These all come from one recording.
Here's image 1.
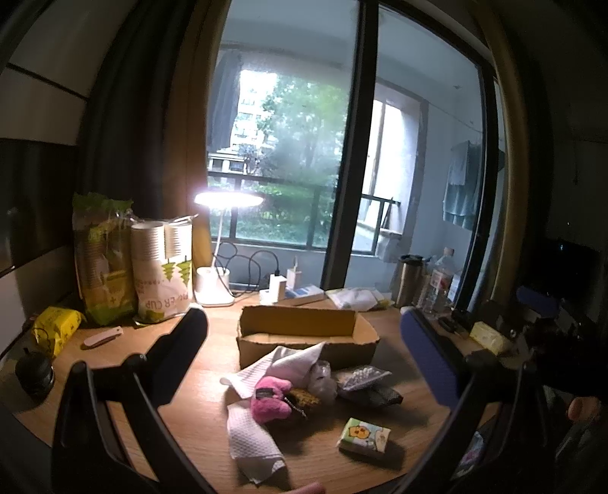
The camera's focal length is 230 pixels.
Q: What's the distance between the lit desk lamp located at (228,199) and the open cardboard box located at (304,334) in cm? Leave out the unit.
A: 33.8
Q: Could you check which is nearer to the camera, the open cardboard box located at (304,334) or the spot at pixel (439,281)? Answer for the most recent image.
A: open cardboard box located at (304,334)
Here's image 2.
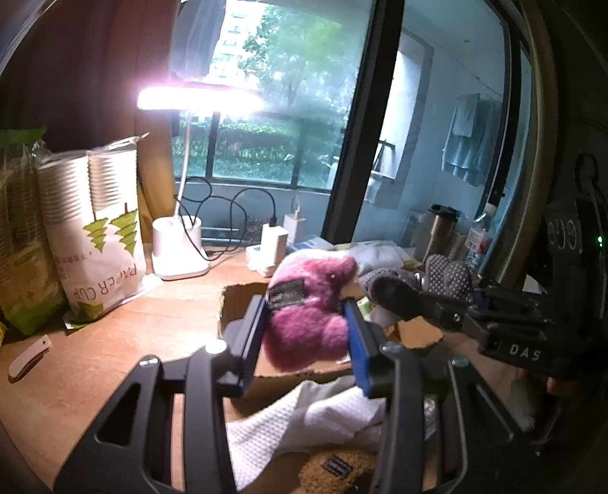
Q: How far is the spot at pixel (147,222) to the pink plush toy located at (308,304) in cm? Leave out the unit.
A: 41.9
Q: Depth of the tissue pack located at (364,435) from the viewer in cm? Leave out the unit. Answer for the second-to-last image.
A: 22.5
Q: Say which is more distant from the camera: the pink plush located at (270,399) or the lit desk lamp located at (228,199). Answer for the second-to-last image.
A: lit desk lamp
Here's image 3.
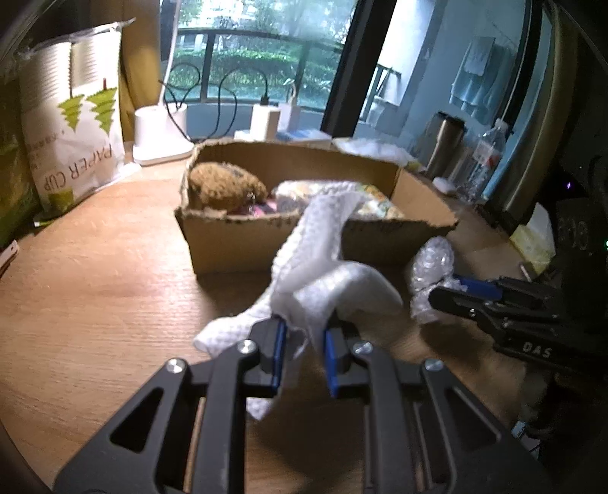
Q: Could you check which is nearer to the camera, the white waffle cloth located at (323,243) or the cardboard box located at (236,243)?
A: white waffle cloth
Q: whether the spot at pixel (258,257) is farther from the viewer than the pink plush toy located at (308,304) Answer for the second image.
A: yes
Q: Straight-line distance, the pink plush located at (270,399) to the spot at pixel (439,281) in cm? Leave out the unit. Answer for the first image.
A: 56.4
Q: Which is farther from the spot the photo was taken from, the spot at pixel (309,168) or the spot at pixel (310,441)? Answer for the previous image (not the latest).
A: spot at pixel (309,168)
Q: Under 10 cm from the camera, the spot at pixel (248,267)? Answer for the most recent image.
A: no
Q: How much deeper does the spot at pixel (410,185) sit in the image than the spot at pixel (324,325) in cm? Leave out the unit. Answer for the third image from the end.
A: 165.1
